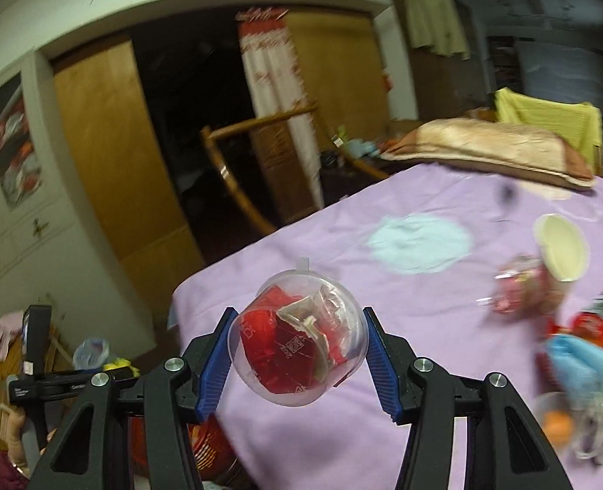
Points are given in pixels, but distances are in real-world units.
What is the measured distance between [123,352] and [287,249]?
1425 mm

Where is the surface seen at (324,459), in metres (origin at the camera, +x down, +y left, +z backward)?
(0.153, -0.016, -0.144)

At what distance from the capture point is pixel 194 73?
2.414 meters

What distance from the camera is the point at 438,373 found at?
0.067 metres

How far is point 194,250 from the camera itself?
5.573ft

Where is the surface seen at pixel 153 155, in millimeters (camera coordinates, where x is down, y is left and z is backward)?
(-546, 899, -1379)

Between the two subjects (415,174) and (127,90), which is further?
(127,90)

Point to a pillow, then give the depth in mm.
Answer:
[489, 150], 503 mm

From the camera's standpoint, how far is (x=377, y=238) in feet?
1.294

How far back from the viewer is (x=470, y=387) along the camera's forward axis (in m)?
0.064

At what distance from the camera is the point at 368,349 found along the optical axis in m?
0.099

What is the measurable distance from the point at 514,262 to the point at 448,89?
2.357m

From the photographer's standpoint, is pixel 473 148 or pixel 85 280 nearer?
pixel 473 148

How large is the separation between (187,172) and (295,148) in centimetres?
302.8

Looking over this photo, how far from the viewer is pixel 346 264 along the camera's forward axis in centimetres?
35.9

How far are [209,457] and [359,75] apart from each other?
2648 millimetres

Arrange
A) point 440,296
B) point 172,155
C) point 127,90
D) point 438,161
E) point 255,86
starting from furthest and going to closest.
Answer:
point 172,155 → point 255,86 → point 127,90 → point 438,161 → point 440,296

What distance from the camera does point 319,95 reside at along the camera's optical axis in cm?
188.6
